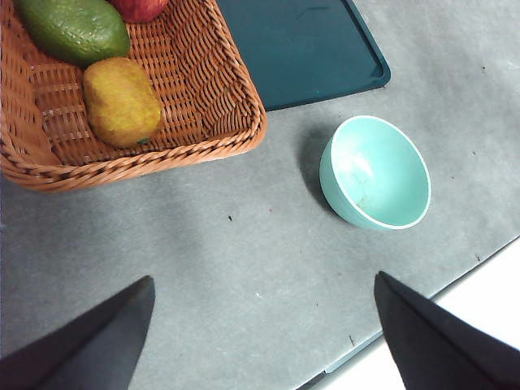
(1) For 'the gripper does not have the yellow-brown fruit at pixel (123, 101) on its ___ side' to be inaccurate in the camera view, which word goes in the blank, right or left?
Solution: left
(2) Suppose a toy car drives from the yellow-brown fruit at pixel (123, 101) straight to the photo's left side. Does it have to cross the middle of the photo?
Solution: no
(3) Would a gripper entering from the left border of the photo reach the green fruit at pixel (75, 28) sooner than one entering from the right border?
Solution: yes
